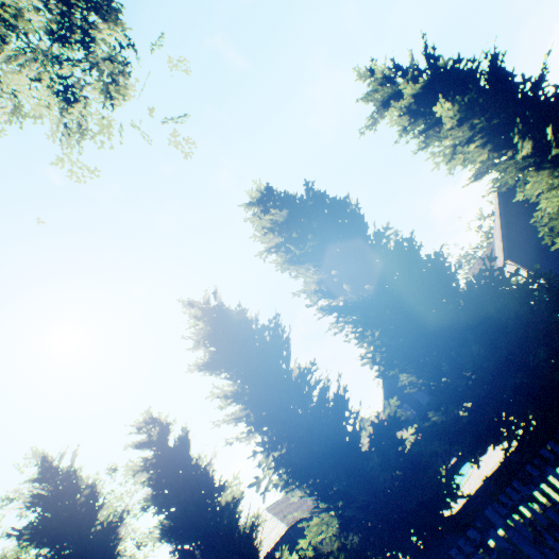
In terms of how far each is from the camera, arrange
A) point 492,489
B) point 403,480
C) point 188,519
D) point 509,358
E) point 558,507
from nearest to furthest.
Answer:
point 558,507 < point 509,358 < point 403,480 < point 492,489 < point 188,519

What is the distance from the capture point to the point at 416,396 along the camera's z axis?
121 ft

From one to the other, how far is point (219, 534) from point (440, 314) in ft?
32.3

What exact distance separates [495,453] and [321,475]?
1175 centimetres

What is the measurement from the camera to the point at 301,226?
444 inches

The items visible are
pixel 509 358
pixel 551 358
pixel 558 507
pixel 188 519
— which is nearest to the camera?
pixel 558 507

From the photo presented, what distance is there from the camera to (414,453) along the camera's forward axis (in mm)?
9560

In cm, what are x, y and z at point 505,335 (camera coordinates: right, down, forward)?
(491, 122, 720)

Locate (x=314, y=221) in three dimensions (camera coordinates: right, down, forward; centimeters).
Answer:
(108, -176, 1044)

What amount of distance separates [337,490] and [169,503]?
18.7ft

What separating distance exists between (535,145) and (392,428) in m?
9.27

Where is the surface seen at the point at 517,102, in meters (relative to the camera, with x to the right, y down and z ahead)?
(6.75, -5.00, 9.52)

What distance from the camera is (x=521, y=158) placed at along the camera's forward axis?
32.4 ft

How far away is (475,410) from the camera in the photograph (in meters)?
7.19

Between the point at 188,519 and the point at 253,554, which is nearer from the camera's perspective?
the point at 253,554

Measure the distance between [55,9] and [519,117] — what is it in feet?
36.7

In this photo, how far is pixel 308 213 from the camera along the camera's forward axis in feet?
37.1

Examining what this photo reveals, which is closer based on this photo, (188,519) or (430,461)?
(430,461)

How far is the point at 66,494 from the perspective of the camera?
1458 cm

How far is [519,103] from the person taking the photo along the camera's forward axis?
9.55m

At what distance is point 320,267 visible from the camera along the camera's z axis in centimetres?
1004

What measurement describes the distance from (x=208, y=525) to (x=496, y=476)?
343 inches

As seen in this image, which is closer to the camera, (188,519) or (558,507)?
(558,507)
